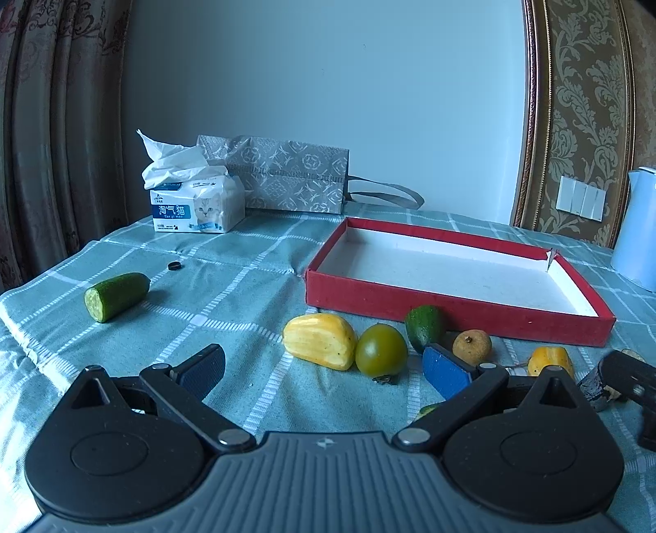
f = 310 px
The estimated depth of the surface at 267,421 from the camera is 15.9 cm.
From where the picture was taken, the surface at 319,159 is about 50.5 cm away.
The surface at 95,356 appears at a camera distance of 18.5 cm.
Of the surface at 176,317 and the surface at 237,164, the more distant from the viewpoint is the surface at 237,164.
The distance from the camera to the surface at 104,74 is 67.8 cm.
Measured from the camera, the surface at 139,231 is 43.6 cm away.
